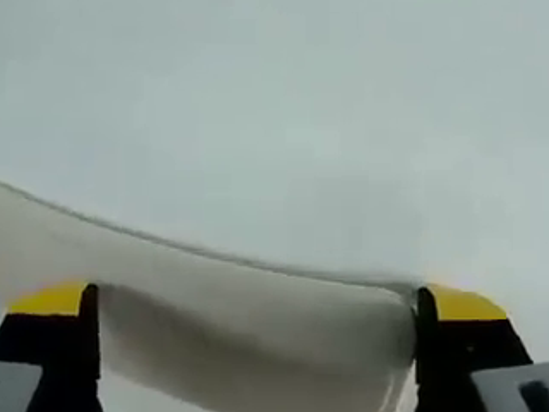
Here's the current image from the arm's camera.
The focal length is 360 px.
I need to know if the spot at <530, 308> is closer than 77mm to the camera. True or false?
False.
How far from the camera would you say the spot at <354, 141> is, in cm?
14.5cm.
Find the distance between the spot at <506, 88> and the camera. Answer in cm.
13.2cm.
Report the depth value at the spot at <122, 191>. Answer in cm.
16.4cm.
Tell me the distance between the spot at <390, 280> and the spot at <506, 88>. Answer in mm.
98mm.
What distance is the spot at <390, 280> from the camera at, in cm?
13.9cm.
